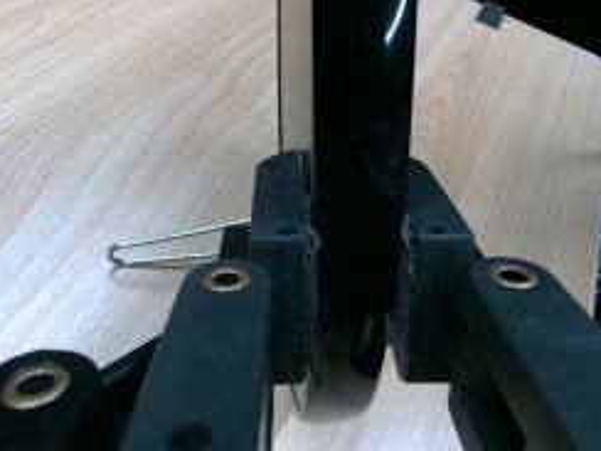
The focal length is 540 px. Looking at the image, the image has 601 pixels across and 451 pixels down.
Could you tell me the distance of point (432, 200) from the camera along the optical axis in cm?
9.8

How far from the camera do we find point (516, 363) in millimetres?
63

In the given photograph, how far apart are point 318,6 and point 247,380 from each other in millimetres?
53

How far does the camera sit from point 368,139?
3.29 inches

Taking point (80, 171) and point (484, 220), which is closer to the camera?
point (80, 171)

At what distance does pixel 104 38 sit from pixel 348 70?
0.287 m

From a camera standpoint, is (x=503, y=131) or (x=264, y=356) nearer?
(x=264, y=356)

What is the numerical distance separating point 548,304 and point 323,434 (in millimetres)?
144

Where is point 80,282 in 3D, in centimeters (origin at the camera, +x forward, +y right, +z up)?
(21.4, -8.8, -2.3)

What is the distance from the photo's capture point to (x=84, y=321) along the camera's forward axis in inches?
8.02

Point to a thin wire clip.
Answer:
(173,245)

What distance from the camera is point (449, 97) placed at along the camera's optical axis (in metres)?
0.362

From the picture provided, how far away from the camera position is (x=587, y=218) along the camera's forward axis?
0.312m

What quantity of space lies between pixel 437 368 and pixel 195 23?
1.055ft

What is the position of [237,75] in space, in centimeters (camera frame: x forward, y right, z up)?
(32.7, -3.9, 9.3)

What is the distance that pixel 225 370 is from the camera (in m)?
0.061

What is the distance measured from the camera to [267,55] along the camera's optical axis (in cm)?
34.9

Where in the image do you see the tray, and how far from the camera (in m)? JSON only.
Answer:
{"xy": [358, 104], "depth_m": 0.082}

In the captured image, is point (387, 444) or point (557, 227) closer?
point (387, 444)
